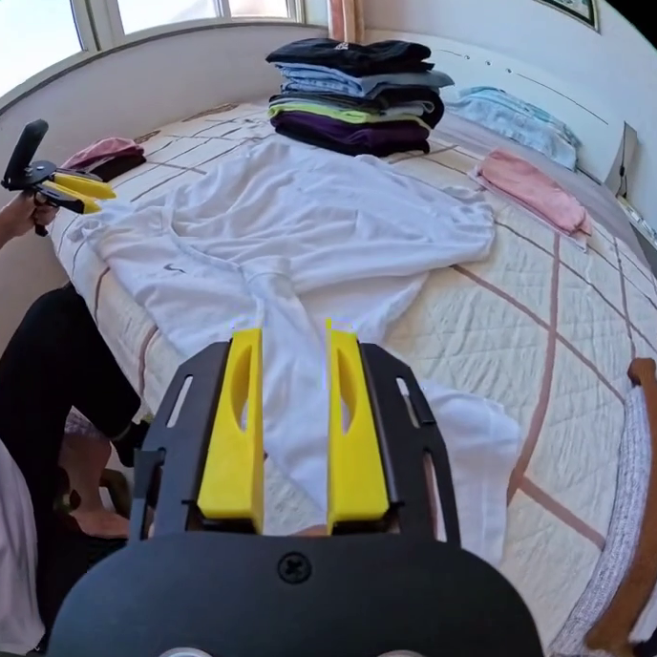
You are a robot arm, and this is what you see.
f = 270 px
Q: Of the two, the point at (x=178, y=496) and the point at (x=363, y=190), which is closest to the camera? Format: JSON
A: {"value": "point at (x=178, y=496)"}
Q: The point at (x=438, y=204) — depth (centimeters)? No need to be exact. Format: JSON
A: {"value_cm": 39}
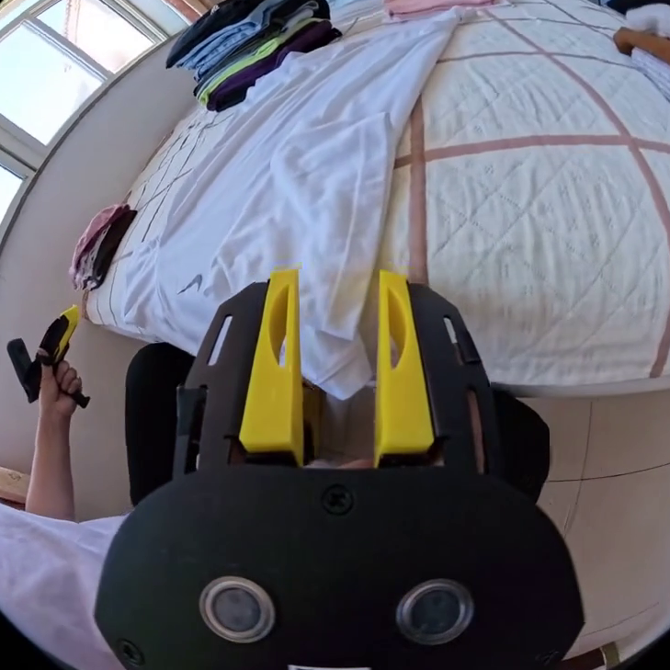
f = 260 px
Q: Of the two, the point at (x=347, y=416) and the point at (x=138, y=327), which is closest to the camera? Format: JSON
A: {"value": "point at (x=138, y=327)"}
Q: The point at (x=419, y=238) — depth (centimeters)? No need to be exact. Format: JSON
A: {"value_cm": 15}
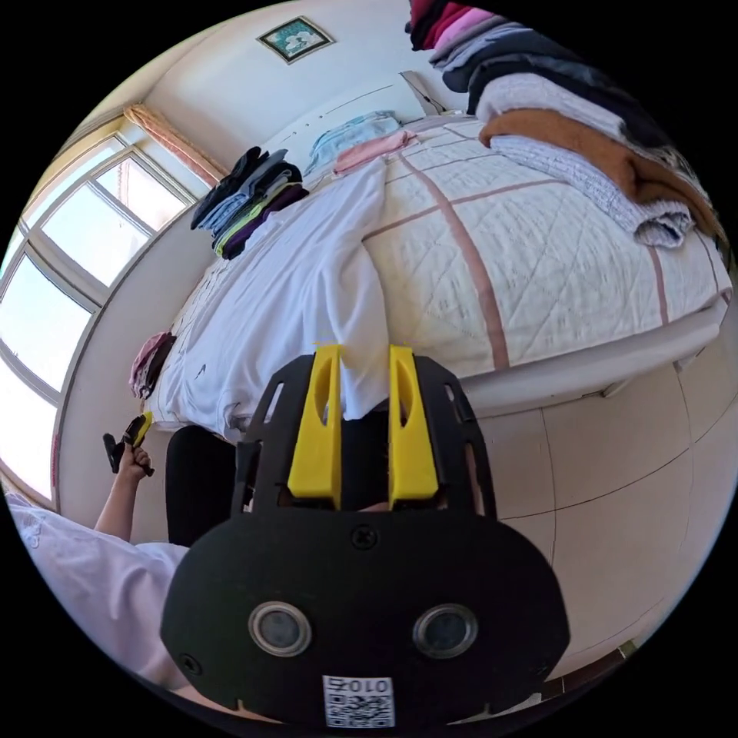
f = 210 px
Q: The point at (x=231, y=320) — depth (centimeters)? No need to be exact. Format: JSON
A: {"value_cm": 30}
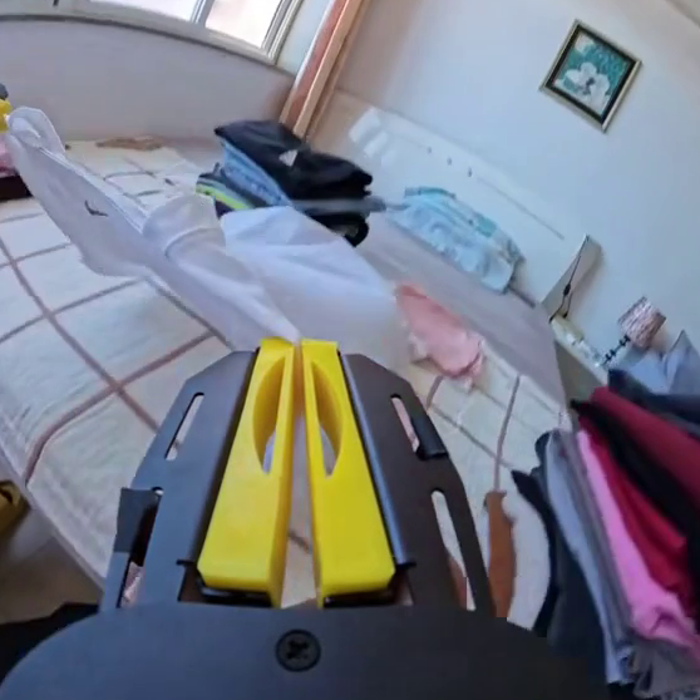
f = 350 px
Q: The point at (x=578, y=472) — depth (centimeters)? No need to be exact. Format: JSON
A: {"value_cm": 30}
